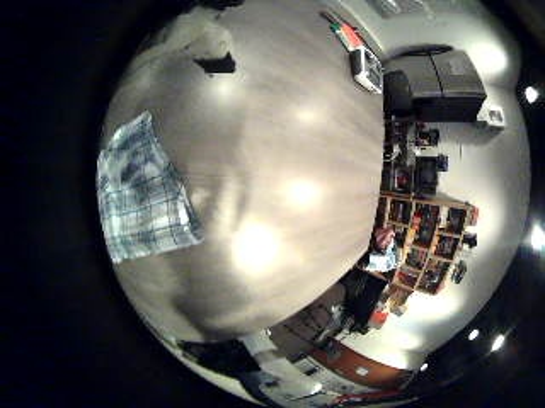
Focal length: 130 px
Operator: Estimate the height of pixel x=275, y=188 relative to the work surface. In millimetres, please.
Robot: 0
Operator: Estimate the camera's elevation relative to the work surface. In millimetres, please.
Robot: 212
